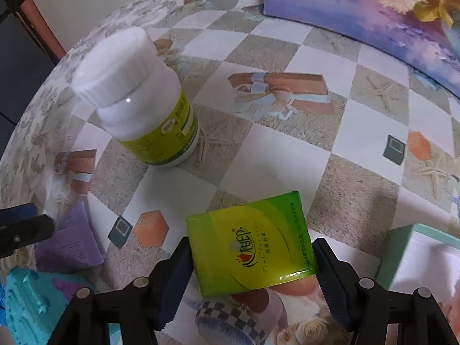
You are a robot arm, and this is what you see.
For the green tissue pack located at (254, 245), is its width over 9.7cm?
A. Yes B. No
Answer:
B
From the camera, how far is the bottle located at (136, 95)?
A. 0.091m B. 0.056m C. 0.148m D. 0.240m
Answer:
A
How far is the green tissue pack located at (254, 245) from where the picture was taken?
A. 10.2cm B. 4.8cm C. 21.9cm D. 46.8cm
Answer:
A
